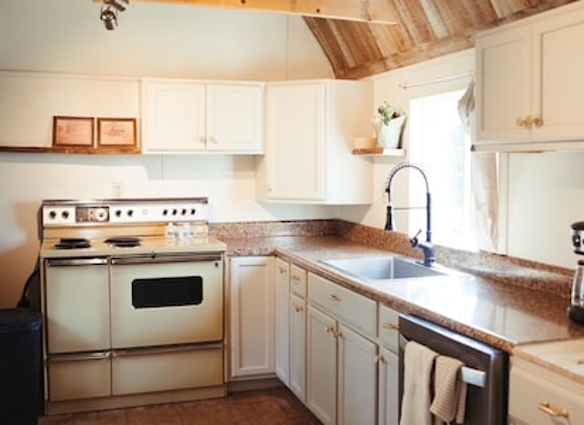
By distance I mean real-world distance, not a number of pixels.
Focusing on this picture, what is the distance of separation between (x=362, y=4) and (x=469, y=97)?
993 millimetres

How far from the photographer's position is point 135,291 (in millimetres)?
4210

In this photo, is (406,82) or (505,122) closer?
(505,122)

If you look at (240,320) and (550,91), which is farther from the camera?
(240,320)

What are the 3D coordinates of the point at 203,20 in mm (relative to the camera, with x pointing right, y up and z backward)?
(-636, 1383, -4845)

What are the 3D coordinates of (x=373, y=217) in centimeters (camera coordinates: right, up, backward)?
(56, -3, -463)

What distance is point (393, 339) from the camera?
2829mm

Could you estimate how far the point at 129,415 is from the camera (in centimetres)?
414

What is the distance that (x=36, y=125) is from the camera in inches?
178

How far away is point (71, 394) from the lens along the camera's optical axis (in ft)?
13.6

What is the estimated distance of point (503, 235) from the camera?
3172 millimetres

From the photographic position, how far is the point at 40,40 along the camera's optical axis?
4.53 meters

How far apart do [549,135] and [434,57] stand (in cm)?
145

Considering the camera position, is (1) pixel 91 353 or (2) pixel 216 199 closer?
(1) pixel 91 353

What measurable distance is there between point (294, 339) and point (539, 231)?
179 centimetres

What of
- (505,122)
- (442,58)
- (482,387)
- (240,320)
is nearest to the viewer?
(482,387)

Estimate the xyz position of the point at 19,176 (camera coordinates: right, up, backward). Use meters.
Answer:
(-1.81, 0.24, -4.52)

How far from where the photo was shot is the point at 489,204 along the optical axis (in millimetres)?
3206

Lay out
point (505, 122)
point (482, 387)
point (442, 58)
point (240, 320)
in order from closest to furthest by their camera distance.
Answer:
1. point (482, 387)
2. point (505, 122)
3. point (442, 58)
4. point (240, 320)

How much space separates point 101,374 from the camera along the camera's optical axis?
13.7 feet

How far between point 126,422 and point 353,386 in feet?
5.06

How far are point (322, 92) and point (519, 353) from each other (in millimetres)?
2732

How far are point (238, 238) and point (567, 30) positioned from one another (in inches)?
120
